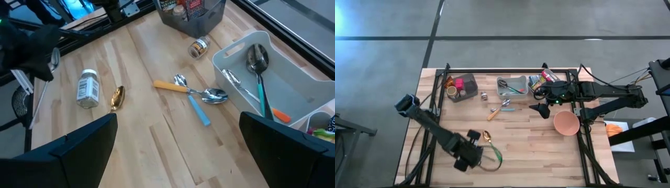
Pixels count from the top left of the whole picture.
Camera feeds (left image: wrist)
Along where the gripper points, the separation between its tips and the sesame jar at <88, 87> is 13.4 in.
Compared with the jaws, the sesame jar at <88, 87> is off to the left.
